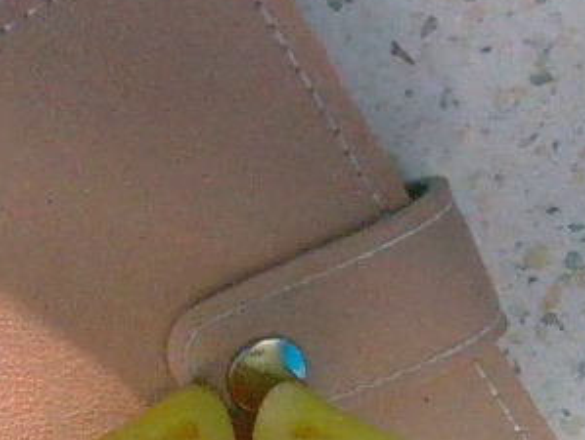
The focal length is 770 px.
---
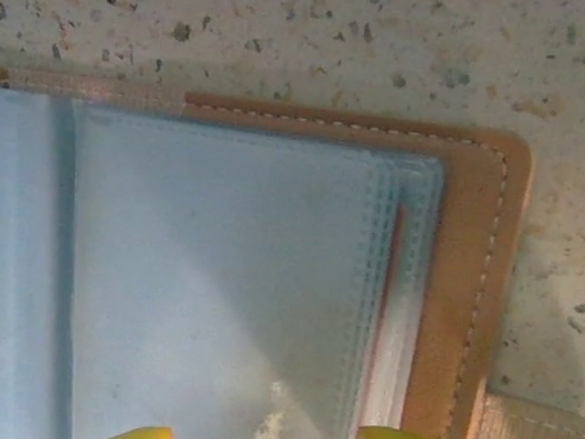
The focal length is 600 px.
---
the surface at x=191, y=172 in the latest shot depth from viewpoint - 9.9 cm.
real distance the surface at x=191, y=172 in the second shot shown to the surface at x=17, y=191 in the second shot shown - 4.3 cm.
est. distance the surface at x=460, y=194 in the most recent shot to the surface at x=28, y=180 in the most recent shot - 8.2 cm.
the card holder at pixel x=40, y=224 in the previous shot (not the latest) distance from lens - 9.0 cm.
